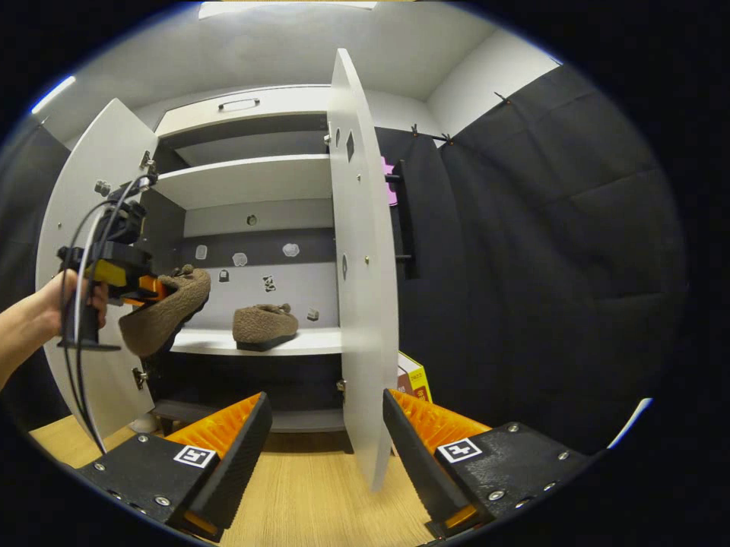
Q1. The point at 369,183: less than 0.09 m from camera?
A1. No.

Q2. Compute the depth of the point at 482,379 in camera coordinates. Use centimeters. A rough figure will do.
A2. Around 84 cm.

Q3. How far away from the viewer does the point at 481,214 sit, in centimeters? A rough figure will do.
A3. Around 93 cm.

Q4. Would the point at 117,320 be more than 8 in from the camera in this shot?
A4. Yes.

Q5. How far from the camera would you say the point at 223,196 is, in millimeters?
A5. Around 602 mm.

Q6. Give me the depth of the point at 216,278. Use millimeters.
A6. Around 668 mm.

